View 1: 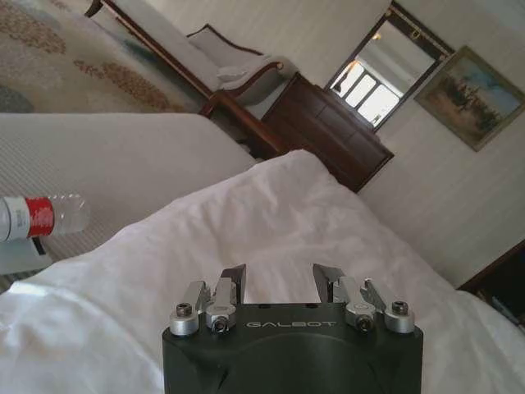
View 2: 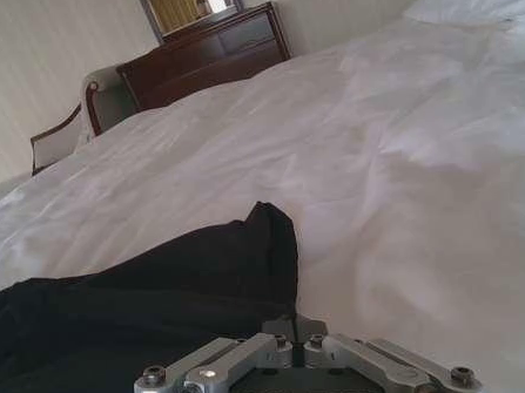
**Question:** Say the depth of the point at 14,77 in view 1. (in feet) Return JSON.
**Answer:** {"answer_ft": 5.2}

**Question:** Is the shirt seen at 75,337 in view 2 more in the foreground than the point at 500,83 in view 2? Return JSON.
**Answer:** {"answer": true}

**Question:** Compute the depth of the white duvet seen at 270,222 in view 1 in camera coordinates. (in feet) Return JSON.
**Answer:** {"answer_ft": 2.3}

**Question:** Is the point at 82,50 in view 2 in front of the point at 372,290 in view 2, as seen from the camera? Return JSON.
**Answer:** {"answer": false}

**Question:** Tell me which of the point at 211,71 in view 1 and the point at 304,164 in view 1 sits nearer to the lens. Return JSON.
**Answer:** {"answer": "point at 304,164 in view 1"}

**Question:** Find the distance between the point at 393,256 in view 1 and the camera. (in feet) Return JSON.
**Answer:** {"answer_ft": 3.8}

